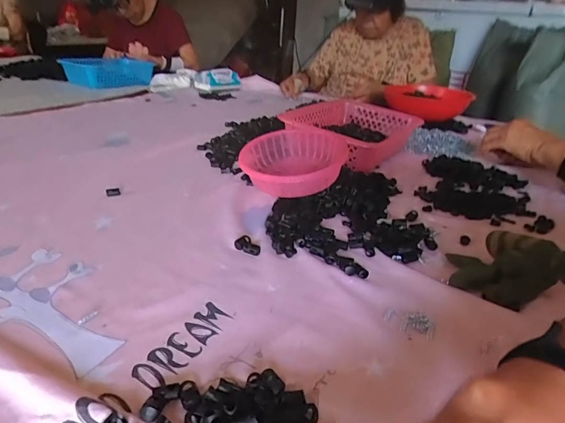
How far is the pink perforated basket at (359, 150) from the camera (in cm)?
85.9
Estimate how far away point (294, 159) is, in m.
0.603
